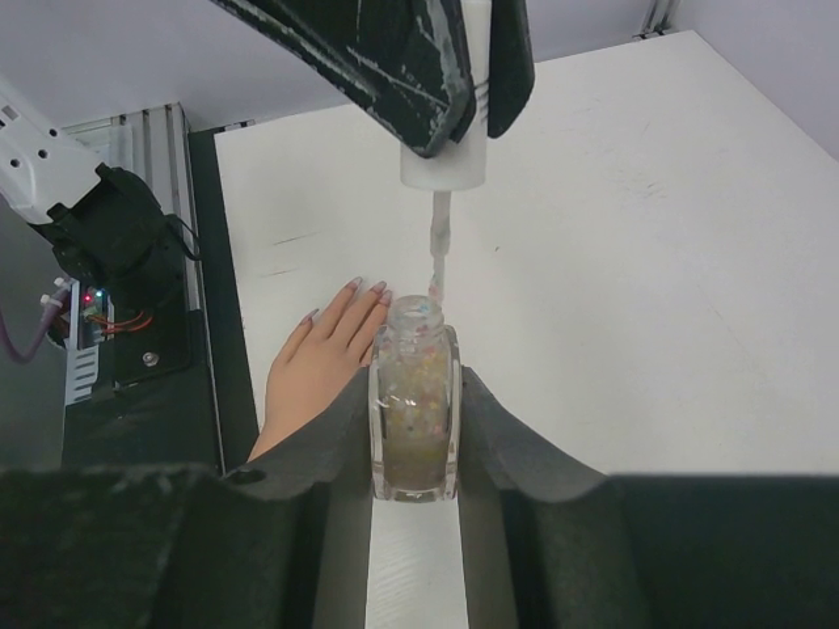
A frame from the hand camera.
1. Measure longest side of the bottle. In centimetres, please. Leave out the unit.
5
2. Which of the white cylindrical cap and the bottle is at the greater distance from the camera?
bottle
3. 1 cm: is the bottle wider than that?
yes
